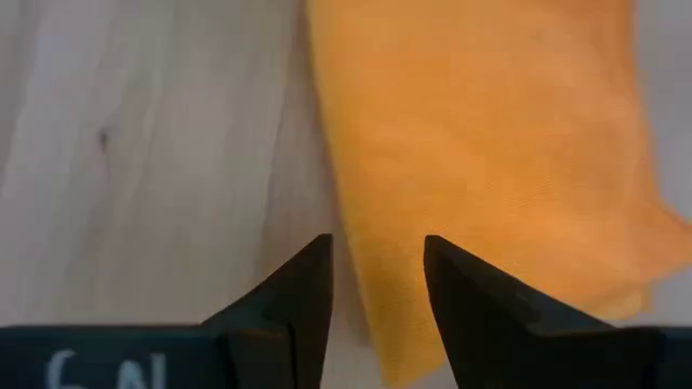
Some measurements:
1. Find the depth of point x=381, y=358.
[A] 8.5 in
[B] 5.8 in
[B] 5.8 in
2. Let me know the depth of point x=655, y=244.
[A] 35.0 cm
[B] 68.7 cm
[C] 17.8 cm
[C] 17.8 cm
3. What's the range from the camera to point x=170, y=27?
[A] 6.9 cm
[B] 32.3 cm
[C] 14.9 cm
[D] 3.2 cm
[C] 14.9 cm
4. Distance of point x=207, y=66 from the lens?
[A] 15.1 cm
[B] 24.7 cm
[A] 15.1 cm
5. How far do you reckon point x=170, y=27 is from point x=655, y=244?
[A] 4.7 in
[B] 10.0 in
[B] 10.0 in
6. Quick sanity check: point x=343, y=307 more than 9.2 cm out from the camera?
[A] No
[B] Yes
[B] Yes
